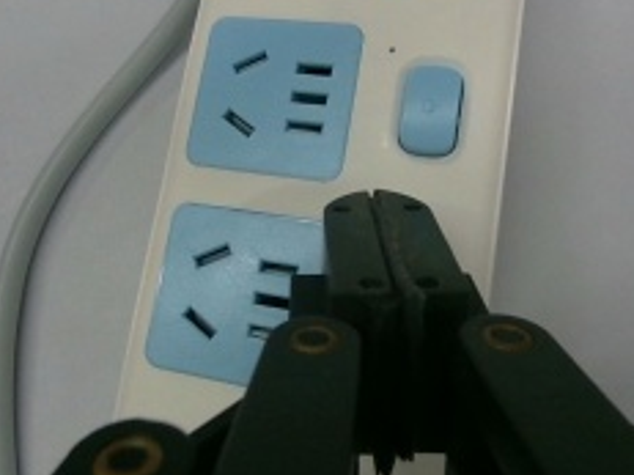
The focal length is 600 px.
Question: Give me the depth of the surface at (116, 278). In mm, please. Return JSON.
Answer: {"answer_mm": 159}

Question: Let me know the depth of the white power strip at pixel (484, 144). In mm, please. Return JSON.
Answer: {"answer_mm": 114}

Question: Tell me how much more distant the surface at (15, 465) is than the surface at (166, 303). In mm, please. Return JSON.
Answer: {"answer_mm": 33}

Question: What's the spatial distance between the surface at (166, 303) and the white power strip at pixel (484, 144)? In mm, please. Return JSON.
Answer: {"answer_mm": 71}

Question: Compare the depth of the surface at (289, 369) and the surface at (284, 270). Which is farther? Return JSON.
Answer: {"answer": "surface at (284, 270)"}

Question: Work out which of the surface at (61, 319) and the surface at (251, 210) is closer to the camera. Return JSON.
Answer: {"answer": "surface at (251, 210)"}

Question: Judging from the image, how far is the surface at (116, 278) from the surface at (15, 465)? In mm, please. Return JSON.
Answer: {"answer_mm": 53}

